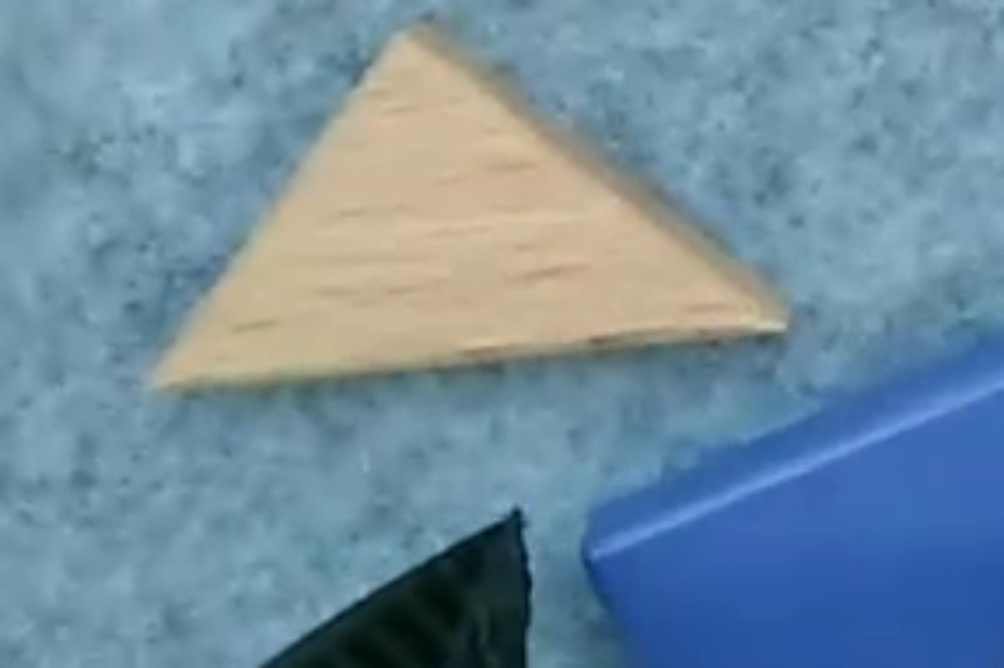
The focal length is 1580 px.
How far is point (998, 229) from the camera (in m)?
0.116
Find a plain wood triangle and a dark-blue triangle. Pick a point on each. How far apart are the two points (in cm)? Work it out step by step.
Plain wood triangle: pixel (449, 229), depth ~ 11.1 cm
Dark-blue triangle: pixel (886, 575), depth ~ 11.5 cm
Difference in the image plane ~ 4.0 cm
Depth difference = 11.5 - 11.1 = 0.4 cm
Total distance = sqrt(difference in the image plane**2 + depth difference**2) = sqrt(4.0**2 + 0.4**2) = 4.0 cm
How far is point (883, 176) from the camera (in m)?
0.116
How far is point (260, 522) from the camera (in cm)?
13.0
